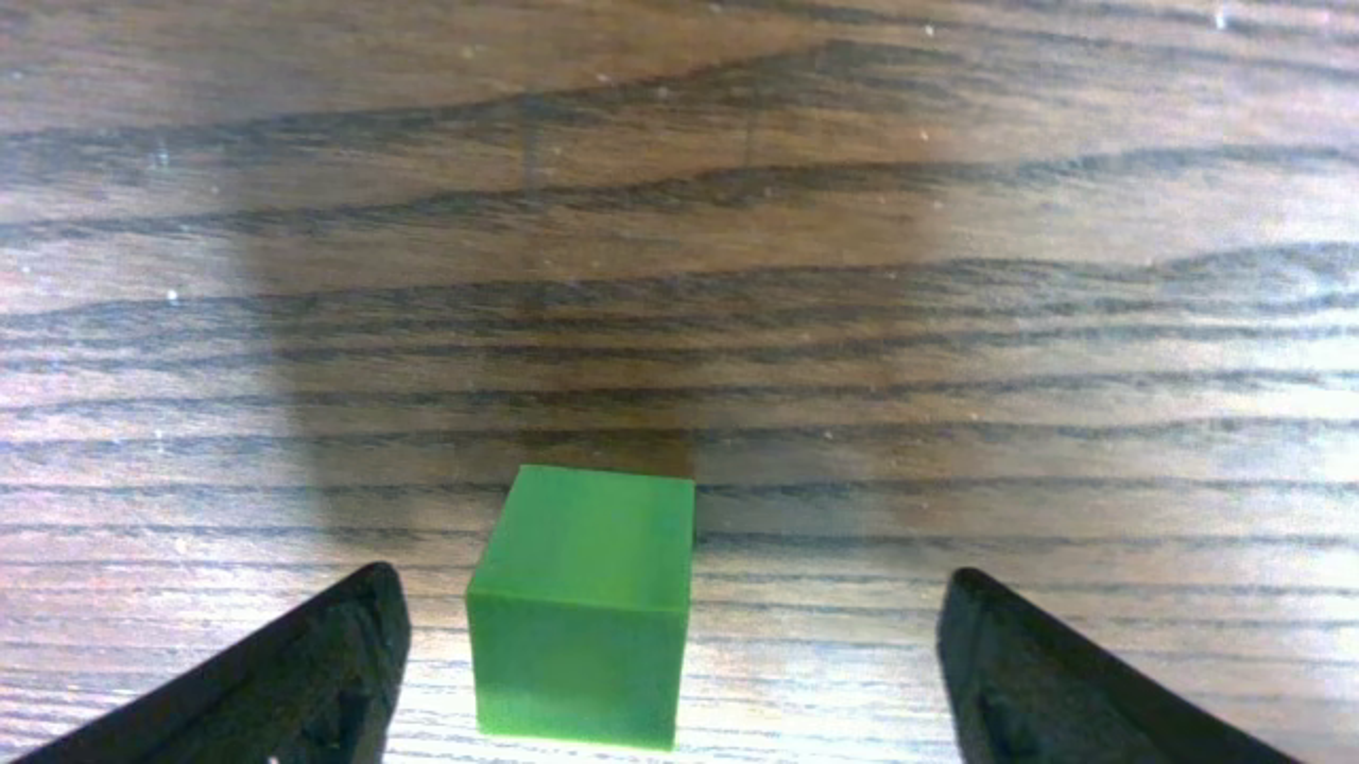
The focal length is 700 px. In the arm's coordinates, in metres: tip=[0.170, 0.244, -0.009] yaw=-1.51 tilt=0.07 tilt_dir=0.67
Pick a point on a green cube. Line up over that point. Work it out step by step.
Green cube: at (582, 605)
Spot straight below the gripper: (678, 602)
Gap right in the picture ≈ -0.010 m
Gap up in the picture ≈ 0.014 m
Picture right, in the arm's axes = (cos(yaw), sin(yaw)) = (cos(-1.51), sin(-1.51)) = (0.061, -0.998)
Picture up, in the arm's axes = (-sin(yaw), cos(yaw)) = (0.998, 0.061)
Move = gap right * picture right + gap up * picture up = -0.010 * (0.061, -0.998) + 0.014 * (0.998, 0.061) = (0.013, 0.011) m
New position = tip + move = (0.170, 0.244) + (0.013, 0.011) = (0.183, 0.255) m
Length of the move = sqrt(0.013^2 + 0.011^2) = 0.017 m
Lined up before the move (within 0.02 m)? 0.017 < 0.02, so yes
